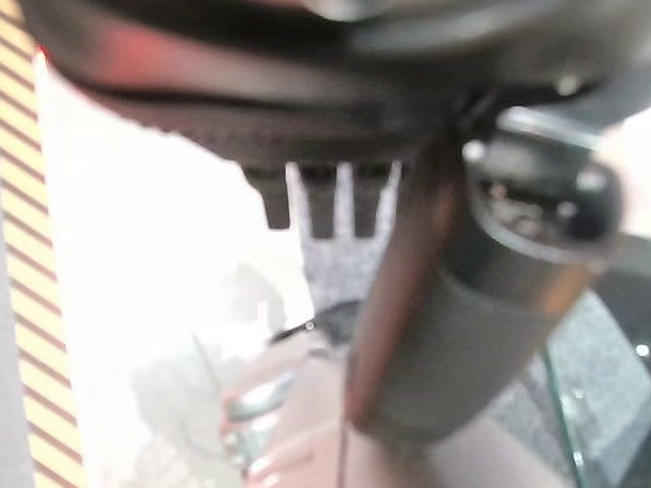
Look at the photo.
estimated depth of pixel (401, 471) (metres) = 0.100
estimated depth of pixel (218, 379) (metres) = 0.586
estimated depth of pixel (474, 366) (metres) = 0.063
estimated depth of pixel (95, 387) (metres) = 0.580
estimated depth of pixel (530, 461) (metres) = 0.098
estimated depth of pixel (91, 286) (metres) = 0.606
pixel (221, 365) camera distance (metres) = 0.590
